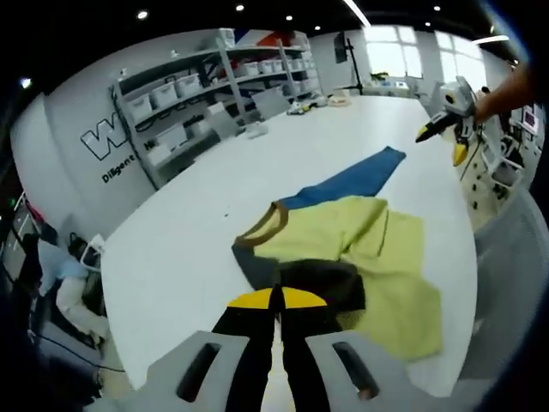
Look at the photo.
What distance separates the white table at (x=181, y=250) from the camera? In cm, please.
about 40.5 cm
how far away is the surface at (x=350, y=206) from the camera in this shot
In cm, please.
about 35.9 cm
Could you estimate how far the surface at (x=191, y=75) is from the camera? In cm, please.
about 162.1 cm
